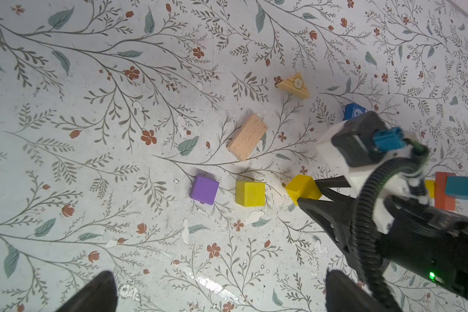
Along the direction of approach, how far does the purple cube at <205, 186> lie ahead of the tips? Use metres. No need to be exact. 0.18 m
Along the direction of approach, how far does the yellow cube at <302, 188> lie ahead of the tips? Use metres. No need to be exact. 0.18 m
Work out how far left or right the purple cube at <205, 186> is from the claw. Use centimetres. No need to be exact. 2 cm to the left
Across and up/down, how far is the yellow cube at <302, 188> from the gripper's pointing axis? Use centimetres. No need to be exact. 11 cm to the right and 8 cm down
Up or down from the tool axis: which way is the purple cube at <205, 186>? down
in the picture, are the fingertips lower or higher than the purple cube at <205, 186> lower
